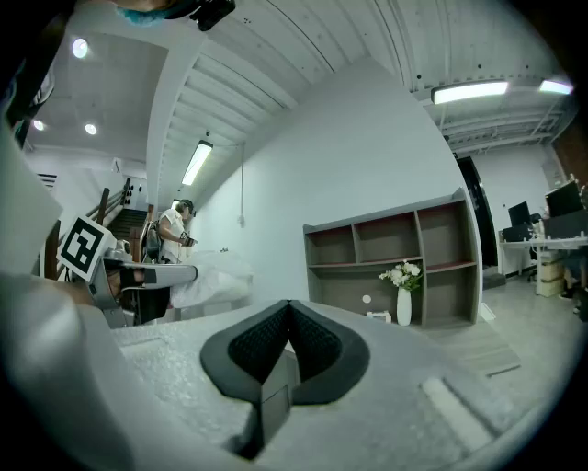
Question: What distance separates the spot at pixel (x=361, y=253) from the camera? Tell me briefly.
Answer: About 27.9 inches from the camera.

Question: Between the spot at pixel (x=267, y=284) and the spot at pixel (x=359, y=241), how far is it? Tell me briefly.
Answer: Just about 35.7 inches.

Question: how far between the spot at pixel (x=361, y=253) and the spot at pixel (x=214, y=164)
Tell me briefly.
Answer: Roughly 106.3 inches in a straight line.

